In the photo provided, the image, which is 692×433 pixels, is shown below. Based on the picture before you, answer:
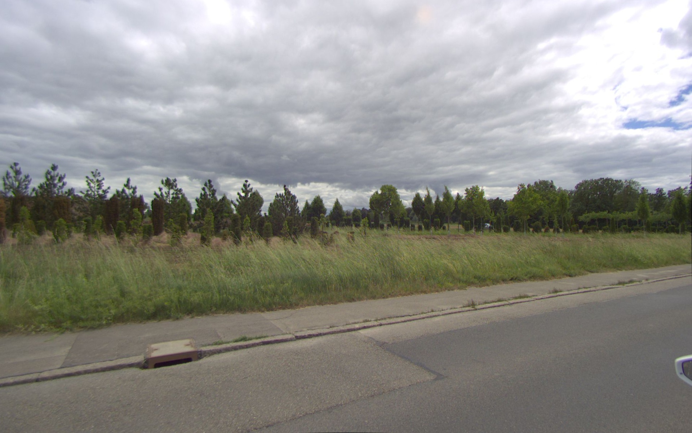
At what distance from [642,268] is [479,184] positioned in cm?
2400

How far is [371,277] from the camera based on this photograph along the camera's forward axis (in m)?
8.04

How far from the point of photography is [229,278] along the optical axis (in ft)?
21.7

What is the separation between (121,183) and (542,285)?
2906cm

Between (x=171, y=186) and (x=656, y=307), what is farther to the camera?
(x=171, y=186)

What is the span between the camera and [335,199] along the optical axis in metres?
56.4

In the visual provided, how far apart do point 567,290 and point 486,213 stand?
51786 mm

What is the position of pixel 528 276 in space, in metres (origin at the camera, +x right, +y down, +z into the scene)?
(4.96, 1.53, 9.80)

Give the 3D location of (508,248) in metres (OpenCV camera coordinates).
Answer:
(6.11, 1.07, 13.58)

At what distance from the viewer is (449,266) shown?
913cm

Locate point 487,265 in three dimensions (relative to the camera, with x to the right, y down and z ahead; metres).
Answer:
(3.81, 1.22, 9.77)

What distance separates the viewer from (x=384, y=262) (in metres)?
8.44

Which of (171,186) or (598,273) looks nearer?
(598,273)

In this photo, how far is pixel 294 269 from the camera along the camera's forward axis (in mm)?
7552

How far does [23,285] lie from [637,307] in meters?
10.8

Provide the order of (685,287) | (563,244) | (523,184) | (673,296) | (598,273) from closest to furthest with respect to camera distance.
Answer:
(673,296), (685,287), (598,273), (563,244), (523,184)

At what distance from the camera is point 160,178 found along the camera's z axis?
27.3 meters

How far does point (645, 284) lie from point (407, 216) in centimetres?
4108

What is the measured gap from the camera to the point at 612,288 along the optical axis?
28.3ft

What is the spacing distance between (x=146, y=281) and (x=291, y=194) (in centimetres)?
2131

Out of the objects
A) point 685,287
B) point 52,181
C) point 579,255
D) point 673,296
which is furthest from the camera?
point 52,181

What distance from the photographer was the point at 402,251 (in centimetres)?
909

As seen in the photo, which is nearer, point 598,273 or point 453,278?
point 453,278
